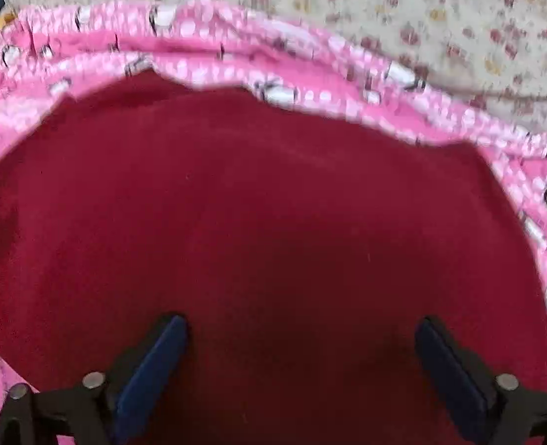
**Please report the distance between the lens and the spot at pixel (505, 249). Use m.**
0.144 m or so.

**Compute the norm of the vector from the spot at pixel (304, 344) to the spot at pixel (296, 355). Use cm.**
Approximately 0.6 cm.

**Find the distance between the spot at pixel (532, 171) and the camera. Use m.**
Roughly 0.263 m.

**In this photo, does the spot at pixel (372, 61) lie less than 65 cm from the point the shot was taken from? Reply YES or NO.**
YES

